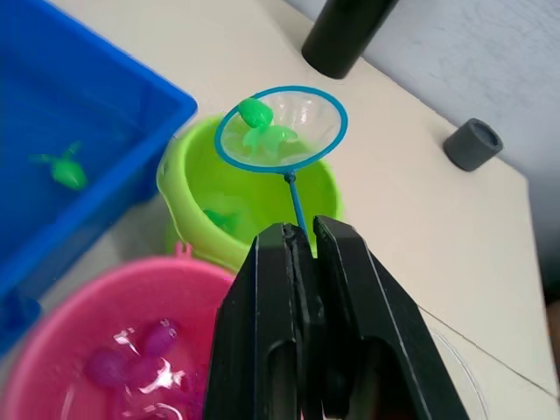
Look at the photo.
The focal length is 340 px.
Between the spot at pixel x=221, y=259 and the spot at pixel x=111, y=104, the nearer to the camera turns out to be the spot at pixel x=221, y=259.
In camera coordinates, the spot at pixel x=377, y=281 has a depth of 6.4 centimetres.
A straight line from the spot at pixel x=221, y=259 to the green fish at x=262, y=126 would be 8.6 centimetres long.
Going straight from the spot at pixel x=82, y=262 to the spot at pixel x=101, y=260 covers 1.1 centimetres.
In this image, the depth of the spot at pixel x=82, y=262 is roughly 21.8 centimetres.
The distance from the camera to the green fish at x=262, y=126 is 21.5 centimetres.
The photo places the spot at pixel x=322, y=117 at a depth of 21.0 centimetres.
